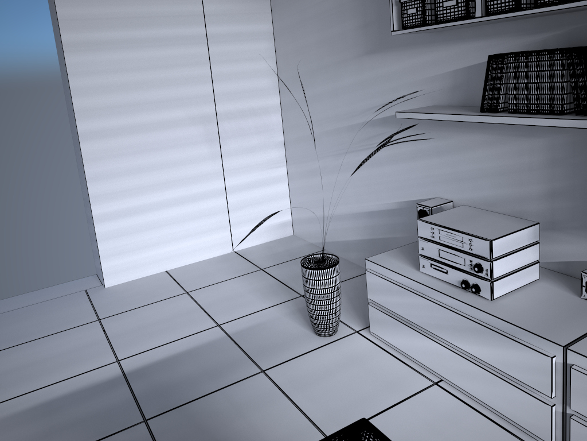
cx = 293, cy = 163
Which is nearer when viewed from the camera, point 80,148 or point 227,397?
point 227,397

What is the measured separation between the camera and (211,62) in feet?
13.3

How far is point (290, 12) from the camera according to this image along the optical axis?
401 cm

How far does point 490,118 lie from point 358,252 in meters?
1.83

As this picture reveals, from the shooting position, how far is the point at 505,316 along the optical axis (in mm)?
2033

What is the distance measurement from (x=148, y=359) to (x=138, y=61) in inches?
83.3

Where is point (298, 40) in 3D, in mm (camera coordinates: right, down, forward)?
(43, -974, 3984)

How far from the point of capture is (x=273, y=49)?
14.2ft

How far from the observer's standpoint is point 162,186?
398cm

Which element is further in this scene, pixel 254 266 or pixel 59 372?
pixel 254 266

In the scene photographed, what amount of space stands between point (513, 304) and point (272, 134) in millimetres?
2688

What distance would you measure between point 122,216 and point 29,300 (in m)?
0.91

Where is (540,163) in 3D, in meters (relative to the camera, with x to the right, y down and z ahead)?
(1.15, 0.00, 2.36)

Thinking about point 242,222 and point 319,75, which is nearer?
point 319,75

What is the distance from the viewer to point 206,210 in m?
4.19

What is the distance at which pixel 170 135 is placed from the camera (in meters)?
3.96

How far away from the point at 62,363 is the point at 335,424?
1.63 metres

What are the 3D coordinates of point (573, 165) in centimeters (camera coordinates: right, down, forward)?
(123, 0, 222)

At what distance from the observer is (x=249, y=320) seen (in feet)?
10.3

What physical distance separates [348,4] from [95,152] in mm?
2086

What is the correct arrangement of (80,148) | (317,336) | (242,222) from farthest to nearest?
1. (242,222)
2. (80,148)
3. (317,336)

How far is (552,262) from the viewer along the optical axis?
2.39 meters

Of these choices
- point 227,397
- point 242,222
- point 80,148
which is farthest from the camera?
point 242,222
